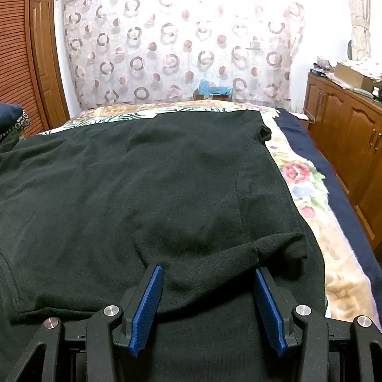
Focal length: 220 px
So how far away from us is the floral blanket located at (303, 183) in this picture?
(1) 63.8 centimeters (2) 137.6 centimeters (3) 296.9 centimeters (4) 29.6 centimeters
(1) 63.8 centimeters

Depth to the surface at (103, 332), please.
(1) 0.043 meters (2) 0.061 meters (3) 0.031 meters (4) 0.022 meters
(2) 0.061 meters

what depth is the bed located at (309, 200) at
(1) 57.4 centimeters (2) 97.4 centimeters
(1) 57.4 centimeters

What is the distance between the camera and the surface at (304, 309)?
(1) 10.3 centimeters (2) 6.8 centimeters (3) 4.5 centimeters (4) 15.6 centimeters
(2) 6.8 centimeters

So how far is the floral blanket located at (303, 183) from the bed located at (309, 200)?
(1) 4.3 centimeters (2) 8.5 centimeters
(2) 8.5 centimeters

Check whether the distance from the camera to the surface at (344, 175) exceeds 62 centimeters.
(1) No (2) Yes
(2) Yes

